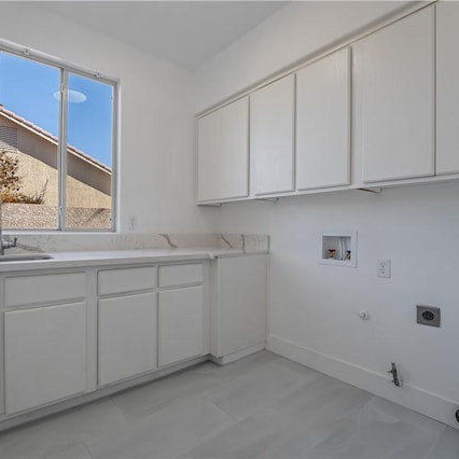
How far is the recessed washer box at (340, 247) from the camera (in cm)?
216.8
